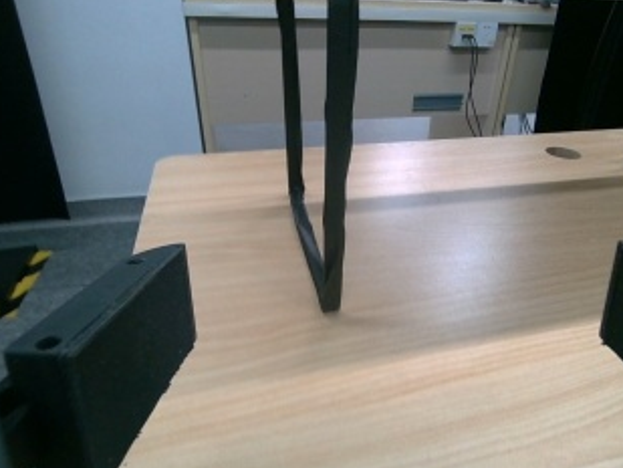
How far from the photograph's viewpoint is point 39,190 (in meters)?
1.511

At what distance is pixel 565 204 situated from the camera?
1.581ft

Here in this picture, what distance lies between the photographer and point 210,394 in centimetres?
26.6

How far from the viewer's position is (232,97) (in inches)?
62.95

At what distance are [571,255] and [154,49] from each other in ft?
4.770

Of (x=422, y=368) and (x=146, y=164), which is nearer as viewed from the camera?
(x=422, y=368)

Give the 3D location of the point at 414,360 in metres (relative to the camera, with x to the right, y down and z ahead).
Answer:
(0.068, 0.083, 0.283)

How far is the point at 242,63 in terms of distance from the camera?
154.5 centimetres

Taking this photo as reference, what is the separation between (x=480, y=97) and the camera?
179.6cm

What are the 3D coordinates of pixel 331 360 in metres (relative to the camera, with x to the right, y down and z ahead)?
(0.014, 0.082, 0.285)

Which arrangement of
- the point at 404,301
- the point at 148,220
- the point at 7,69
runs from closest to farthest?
1. the point at 404,301
2. the point at 148,220
3. the point at 7,69

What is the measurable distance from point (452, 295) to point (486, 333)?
0.151 ft

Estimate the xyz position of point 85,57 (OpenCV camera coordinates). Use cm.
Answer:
(-71.1, -56.0, 144.5)

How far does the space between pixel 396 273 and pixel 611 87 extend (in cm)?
149.4

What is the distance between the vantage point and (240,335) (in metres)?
0.307

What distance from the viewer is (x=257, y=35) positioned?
1.507m

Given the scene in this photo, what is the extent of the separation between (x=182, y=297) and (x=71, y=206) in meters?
1.812

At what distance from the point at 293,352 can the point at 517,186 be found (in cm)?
37.8

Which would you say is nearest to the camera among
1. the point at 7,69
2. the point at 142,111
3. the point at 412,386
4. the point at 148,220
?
the point at 412,386

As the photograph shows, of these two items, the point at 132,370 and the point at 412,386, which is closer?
the point at 132,370

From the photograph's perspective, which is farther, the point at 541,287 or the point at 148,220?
the point at 148,220

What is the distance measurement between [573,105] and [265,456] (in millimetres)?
1755

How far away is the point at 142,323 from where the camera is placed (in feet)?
0.253
